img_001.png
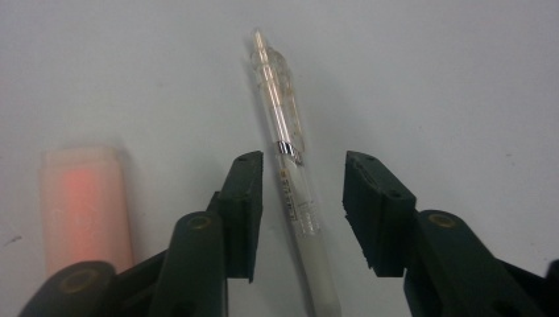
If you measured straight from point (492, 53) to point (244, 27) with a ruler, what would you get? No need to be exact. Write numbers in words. six inches
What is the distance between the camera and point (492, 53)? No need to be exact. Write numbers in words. seven inches
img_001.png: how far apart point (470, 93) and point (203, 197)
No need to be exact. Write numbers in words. six inches
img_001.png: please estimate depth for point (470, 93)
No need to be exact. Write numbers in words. six inches
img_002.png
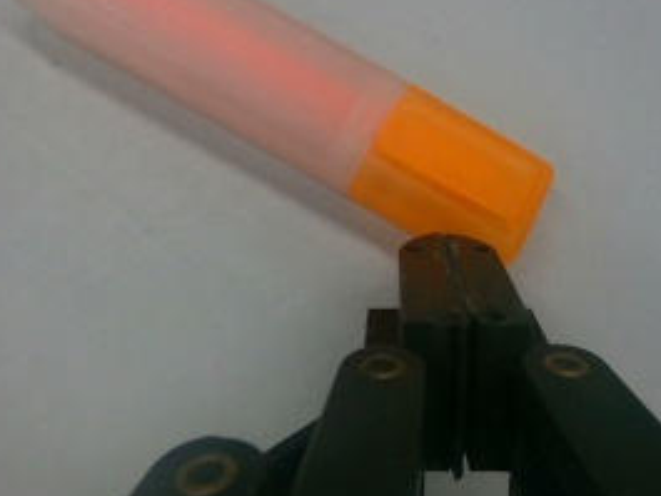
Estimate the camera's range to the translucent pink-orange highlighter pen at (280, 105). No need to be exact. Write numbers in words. four inches
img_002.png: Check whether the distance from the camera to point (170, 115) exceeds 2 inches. yes
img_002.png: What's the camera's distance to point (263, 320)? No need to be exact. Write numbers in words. four inches
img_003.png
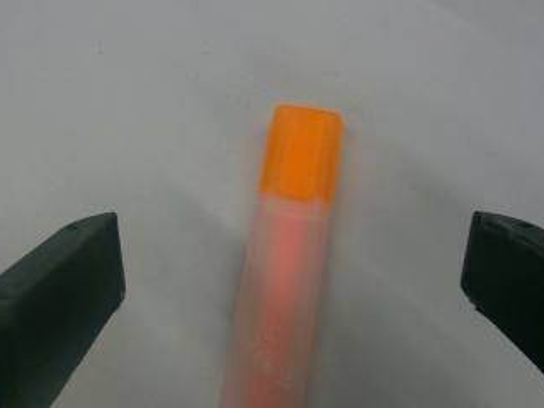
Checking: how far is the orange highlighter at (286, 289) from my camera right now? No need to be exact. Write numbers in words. five inches
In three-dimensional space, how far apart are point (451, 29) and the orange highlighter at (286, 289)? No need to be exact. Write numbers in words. five inches
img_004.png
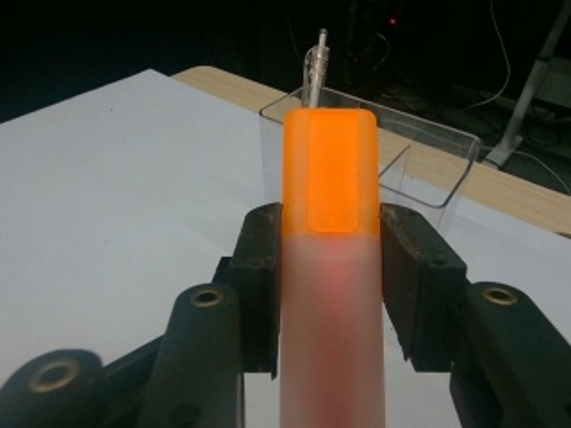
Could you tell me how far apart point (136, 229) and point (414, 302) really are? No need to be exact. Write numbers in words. eleven inches
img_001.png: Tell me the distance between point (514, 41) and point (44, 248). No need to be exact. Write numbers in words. eleven inches
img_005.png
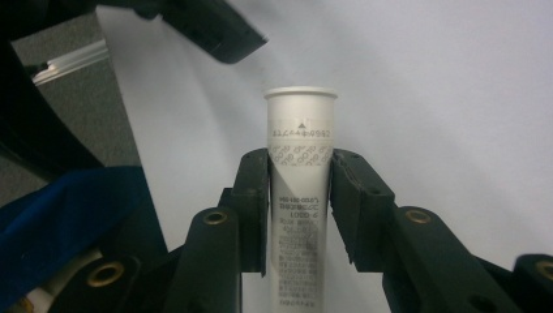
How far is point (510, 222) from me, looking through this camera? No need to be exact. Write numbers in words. five inches
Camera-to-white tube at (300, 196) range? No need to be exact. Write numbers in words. three inches
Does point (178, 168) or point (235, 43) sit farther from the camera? point (178, 168)
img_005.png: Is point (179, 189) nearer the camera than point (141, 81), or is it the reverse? point (179, 189)
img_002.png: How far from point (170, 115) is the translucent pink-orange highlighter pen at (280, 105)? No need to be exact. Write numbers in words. one inch
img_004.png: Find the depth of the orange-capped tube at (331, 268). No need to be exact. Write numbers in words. three inches
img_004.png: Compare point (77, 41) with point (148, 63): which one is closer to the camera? point (77, 41)
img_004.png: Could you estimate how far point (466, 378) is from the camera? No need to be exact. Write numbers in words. three inches
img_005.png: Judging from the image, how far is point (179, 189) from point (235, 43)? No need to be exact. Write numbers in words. three inches
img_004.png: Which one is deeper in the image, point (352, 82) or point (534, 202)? point (352, 82)
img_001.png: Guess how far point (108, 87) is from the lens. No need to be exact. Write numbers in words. five inches
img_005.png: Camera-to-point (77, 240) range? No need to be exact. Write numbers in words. eight inches
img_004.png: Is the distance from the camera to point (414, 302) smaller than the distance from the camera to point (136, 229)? yes
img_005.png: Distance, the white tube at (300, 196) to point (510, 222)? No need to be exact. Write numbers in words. four inches
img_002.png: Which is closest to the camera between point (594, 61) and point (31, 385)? point (31, 385)
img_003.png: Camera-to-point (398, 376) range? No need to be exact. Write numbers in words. five inches
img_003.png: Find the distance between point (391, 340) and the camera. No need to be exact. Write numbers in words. five inches
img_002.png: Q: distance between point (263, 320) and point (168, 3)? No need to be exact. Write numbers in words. three inches
